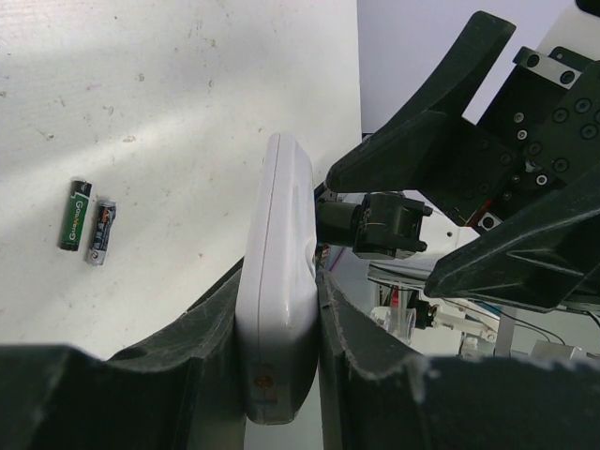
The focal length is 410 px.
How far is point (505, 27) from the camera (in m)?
0.200
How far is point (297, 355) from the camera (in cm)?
10.3
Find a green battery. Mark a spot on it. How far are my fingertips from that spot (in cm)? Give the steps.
Where the fingertips would meet: at (286, 276), depth: about 14.9 cm
Green battery: at (80, 187), depth: about 24.5 cm
Ahead = object depth - fingertip depth = 24.5 - 14.9 = 9.6 cm
Right of the fingertips: about -12.9 cm
Down from the fingertips: about -4.3 cm
Total distance = sqrt(ahead^2 + right^2 + down^2) = sqrt(9.6^2 + (-12.9)^2 + (-4.3)^2) = 16.6 cm
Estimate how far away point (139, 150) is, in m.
0.290
